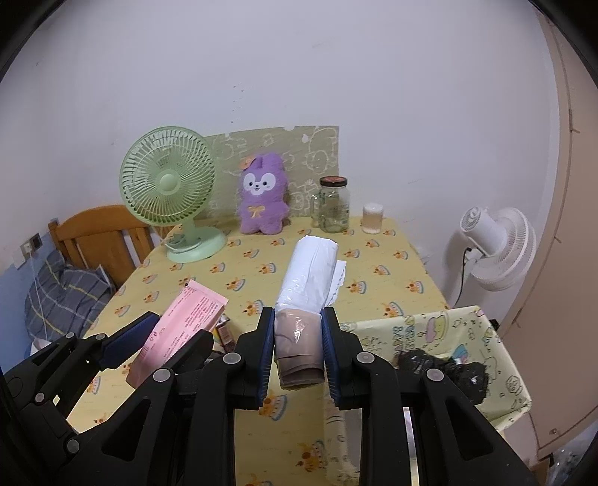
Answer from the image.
Camera distance of the tabletop @ <261, 269>?
Answer:
0.480 m
Camera distance of point <213, 437>?
Answer:
0.043 m
Camera distance of the wrapped roll @ <305, 295>?
Answer:
0.119 m
Camera distance of point <198, 94>?
Answer:
0.507 m
Camera distance of point <397, 337>?
Answer:
0.222 m
Camera distance of point <314, 317>?
Answer:
0.109 m
Let me know the depth of point <326, 327>.
Answer:
0.100 m
